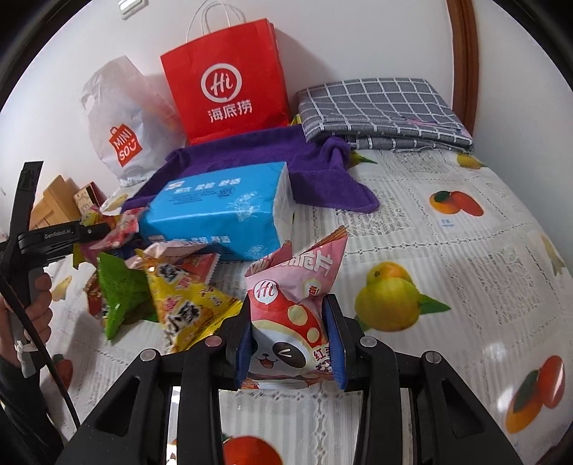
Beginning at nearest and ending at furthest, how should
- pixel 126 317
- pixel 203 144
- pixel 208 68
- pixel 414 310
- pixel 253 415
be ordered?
pixel 253 415 → pixel 414 310 → pixel 126 317 → pixel 208 68 → pixel 203 144

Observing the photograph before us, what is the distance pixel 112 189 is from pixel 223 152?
592mm

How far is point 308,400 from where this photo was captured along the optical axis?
113 mm

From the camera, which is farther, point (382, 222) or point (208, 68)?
point (208, 68)

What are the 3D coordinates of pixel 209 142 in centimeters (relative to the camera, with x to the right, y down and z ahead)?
(-17.5, -21.6, 41.3)

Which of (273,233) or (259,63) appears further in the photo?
(259,63)

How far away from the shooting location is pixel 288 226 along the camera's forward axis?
0.214 m

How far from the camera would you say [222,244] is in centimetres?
19.6

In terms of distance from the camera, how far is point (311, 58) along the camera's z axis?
372 millimetres

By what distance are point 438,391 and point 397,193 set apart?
0.242m

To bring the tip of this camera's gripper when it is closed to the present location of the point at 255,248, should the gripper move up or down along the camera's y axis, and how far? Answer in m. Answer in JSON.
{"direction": "up", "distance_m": 0.032}

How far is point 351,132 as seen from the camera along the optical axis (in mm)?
312

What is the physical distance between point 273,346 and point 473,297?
165 millimetres

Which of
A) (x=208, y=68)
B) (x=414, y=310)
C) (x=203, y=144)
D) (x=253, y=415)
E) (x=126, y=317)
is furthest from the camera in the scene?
(x=203, y=144)

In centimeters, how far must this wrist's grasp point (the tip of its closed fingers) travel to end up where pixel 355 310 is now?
5.4

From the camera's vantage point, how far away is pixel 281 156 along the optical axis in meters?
0.355

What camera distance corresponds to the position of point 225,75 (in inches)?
12.46

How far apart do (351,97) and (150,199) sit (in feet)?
1.445

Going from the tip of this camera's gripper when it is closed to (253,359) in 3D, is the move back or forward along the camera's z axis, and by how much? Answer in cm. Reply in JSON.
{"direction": "back", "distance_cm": 3.7}

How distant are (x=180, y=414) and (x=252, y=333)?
0.172ft

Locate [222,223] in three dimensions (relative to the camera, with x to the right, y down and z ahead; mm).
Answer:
(-58, -17, 179)

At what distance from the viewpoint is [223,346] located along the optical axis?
74mm

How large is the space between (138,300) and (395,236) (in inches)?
10.22

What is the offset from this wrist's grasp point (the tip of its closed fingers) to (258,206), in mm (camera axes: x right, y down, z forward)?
(-27, -65, 40)

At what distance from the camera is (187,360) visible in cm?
6.4

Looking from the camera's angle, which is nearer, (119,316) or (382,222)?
(119,316)

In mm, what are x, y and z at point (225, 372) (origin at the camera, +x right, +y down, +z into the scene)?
(-23, 45, 66)
